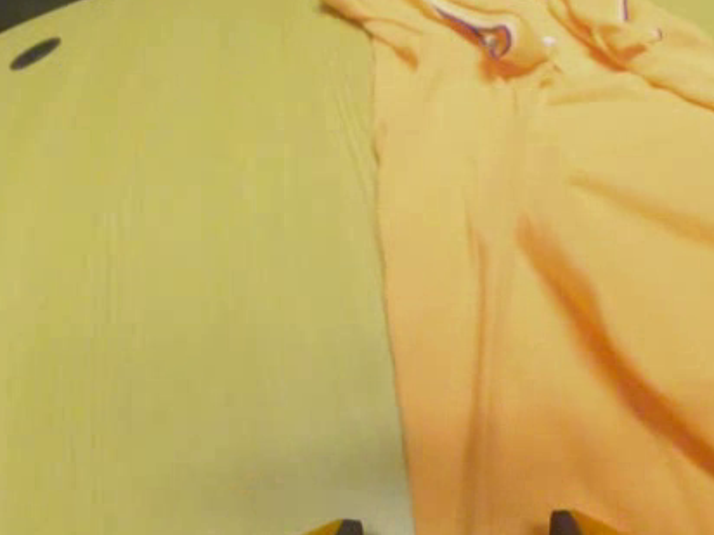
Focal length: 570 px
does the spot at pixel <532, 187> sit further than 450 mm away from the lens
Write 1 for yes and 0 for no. 0
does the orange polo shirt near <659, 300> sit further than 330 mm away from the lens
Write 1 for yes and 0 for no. 0
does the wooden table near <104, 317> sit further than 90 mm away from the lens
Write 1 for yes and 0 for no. 1
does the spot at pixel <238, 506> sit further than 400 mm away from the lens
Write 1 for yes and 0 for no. 0
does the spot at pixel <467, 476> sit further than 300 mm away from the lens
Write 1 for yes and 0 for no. 0
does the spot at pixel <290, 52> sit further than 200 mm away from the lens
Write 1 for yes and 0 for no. 1
